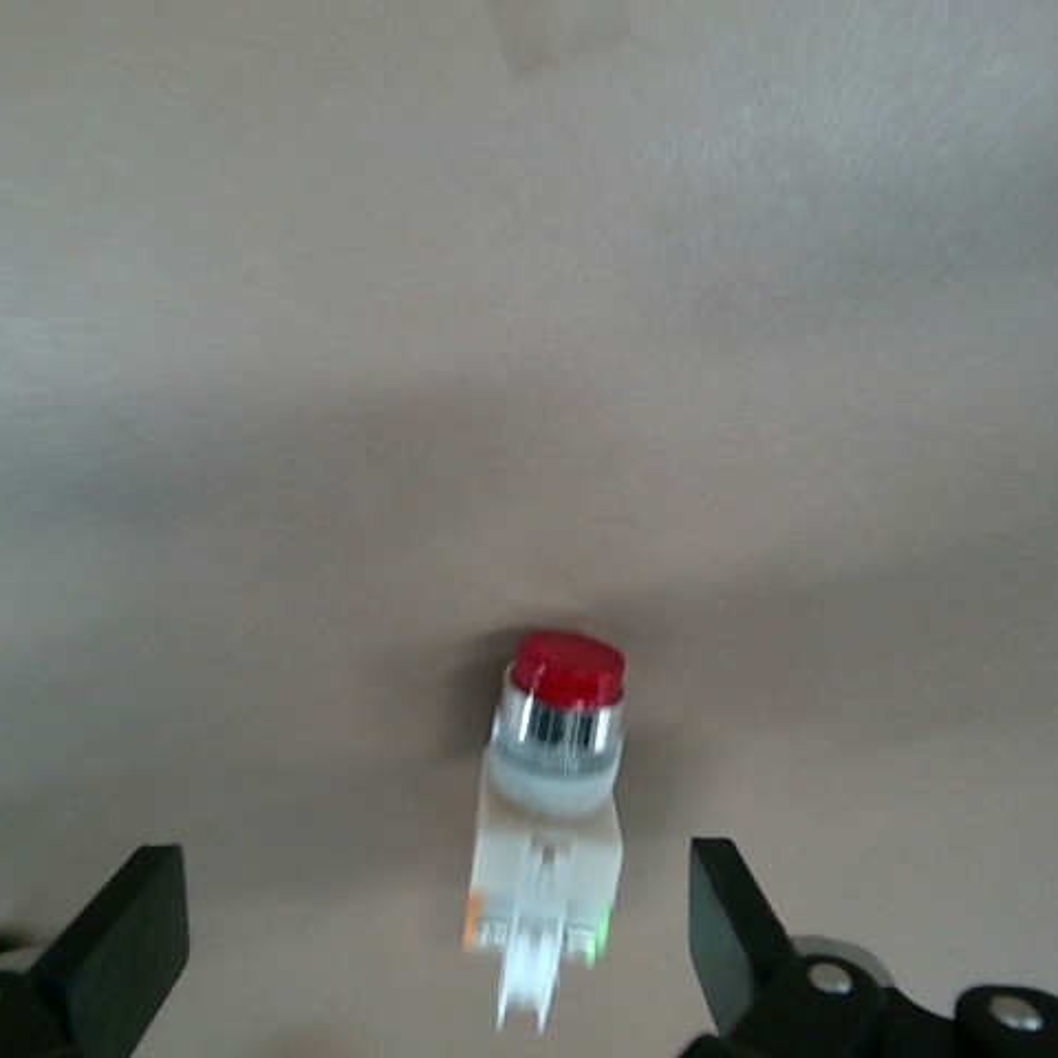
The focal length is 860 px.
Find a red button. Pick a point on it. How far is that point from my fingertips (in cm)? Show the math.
Where the fingertips would meet: pixel (442, 861), depth ~ 16.4 cm
Red button: pixel (552, 827), depth ~ 18.0 cm
Forward = object depth - fingertip depth = 18.0 - 16.4 = 1.6 cm
Right of the fingertips ~ 2.2 cm
Down from the fingertips ~ -0.1 cm
Total distance = sqrt(forward**2 + right**2 + down**2) = sqrt(1.6**2 + 2.2**2 + (-0.1)**2) = 2.7 cm
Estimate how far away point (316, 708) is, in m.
0.201
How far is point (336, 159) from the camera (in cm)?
16.7
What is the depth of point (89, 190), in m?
0.169
